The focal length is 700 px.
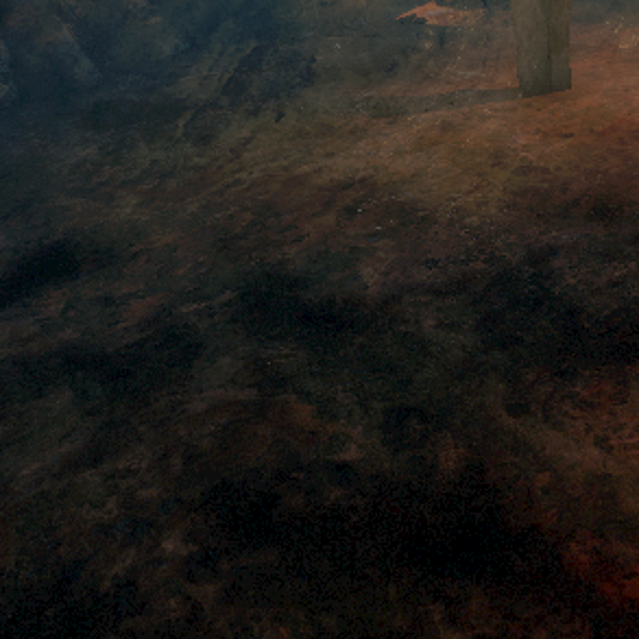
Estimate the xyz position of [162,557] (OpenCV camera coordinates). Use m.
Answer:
(-0.58, 0.89, 2.95)

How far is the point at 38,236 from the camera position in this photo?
6099 millimetres

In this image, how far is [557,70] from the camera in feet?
22.5

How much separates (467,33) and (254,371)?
7.90m

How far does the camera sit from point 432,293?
419 cm

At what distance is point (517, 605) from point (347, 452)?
0.97m

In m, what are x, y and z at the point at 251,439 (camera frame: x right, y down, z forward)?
(-0.28, 0.52, 3.37)

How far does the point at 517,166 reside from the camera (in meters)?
5.53

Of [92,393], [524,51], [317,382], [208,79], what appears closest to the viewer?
[317,382]

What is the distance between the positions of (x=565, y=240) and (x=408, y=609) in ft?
8.70

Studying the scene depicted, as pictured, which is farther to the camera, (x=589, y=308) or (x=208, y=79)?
(x=208, y=79)

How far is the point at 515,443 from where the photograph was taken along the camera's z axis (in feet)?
10.1

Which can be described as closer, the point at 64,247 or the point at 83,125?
the point at 64,247

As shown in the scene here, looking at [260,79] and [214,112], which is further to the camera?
[260,79]

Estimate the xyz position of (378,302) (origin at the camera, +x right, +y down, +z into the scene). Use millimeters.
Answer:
(377, -127, 4237)

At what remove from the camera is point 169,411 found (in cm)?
371

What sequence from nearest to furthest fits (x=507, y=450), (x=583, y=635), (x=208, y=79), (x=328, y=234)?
(x=583, y=635), (x=507, y=450), (x=328, y=234), (x=208, y=79)

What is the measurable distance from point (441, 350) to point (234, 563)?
1499 millimetres

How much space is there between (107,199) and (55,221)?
477 mm

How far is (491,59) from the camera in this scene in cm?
850

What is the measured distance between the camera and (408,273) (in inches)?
173

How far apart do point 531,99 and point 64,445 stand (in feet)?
18.2

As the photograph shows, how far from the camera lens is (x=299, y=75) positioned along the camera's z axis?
933 cm
